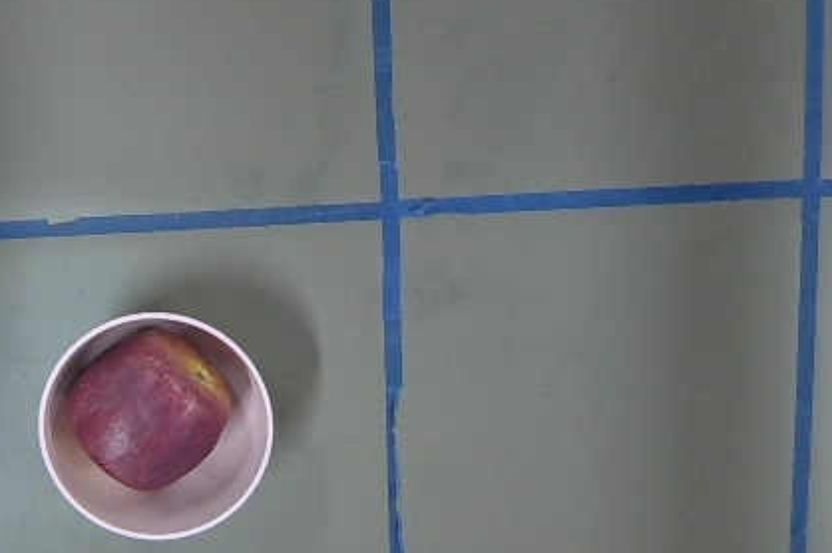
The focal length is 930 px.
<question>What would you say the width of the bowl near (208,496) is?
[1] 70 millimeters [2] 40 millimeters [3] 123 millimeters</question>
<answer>[3]</answer>
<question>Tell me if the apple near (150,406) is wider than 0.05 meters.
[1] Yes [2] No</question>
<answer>[1]</answer>
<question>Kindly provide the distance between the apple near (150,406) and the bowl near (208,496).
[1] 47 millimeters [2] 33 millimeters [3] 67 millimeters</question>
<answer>[3]</answer>
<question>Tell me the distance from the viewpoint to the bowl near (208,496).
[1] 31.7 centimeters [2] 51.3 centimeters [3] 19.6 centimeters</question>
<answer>[2]</answer>
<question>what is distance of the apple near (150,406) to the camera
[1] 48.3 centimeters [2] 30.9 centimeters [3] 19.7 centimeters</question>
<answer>[1]</answer>
